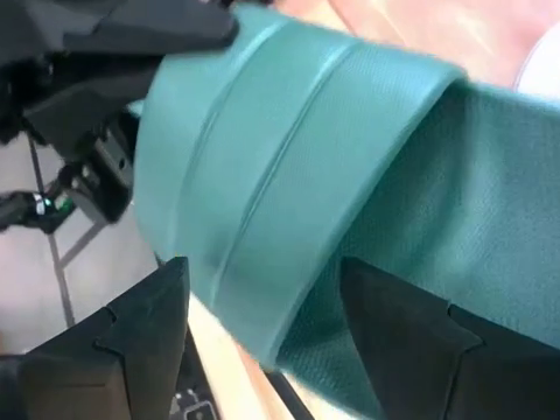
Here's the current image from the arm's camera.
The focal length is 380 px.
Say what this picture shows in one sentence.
A close view of a folded teal-green cloth with black robotic gripper parts around it.

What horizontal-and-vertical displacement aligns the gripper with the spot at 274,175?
0.0 inches to the left; 1.1 inches up

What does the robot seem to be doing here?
It seems to be handling or folding a piece of green cloth.

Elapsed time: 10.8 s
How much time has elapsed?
The elapsed time is 10.8 s.

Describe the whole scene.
A teal-green piece of fabric with a folded-over, seamed end fills much of the view, with two dark gripper fingers at the bottom edge. Another black mechanical part, which looks like a second gripper, is at the upper left against the fabric. Behind them are a pale tiled floor, a light tan surface and something pinkish at the top.

